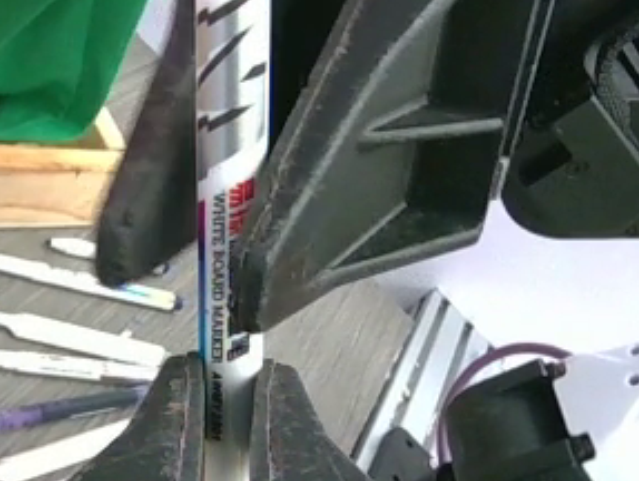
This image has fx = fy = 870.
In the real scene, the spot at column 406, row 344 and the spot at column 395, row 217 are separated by 54.2 centimetres, point to point.
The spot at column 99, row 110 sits 46.6 centimetres from the camera.
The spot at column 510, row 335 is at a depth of 78.9 centimetres.
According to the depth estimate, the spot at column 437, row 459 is 61.4 centimetres from the camera.
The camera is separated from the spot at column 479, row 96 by 16.9 centimetres.
